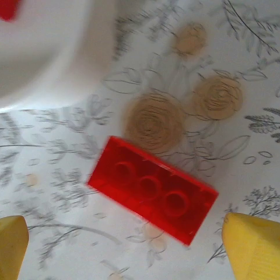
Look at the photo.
The red brick near <153, 189> lies to the gripper's right.
Depth-wise, along the approach, the red brick near <153, 189> lies in front of the fingers by 3 centimetres.
